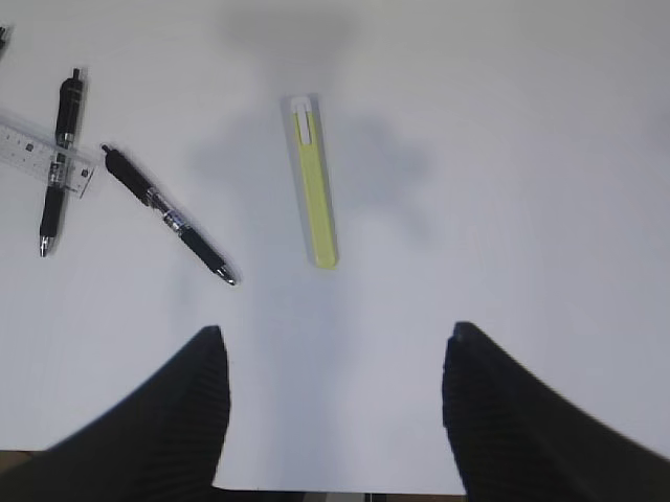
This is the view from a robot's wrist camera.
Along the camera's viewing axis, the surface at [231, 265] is 387 millimeters out.
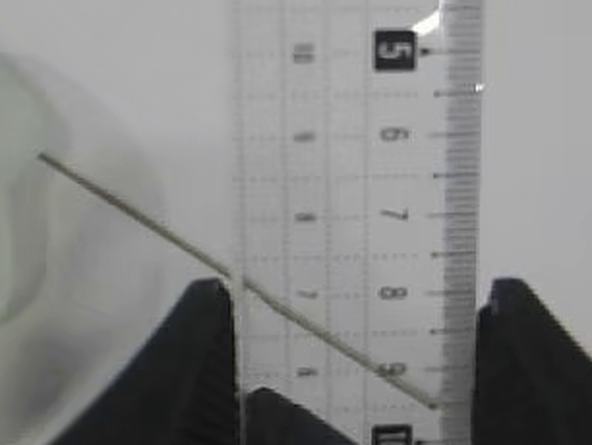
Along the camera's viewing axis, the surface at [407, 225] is 124 millimeters out.
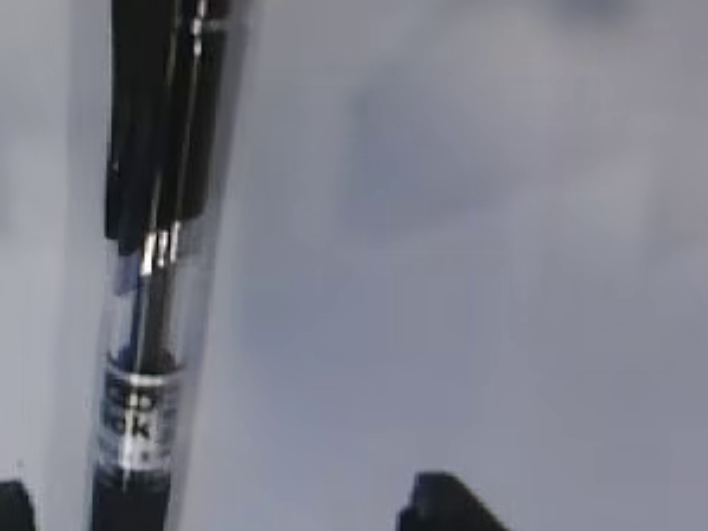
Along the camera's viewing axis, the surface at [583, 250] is 167 millimeters out.
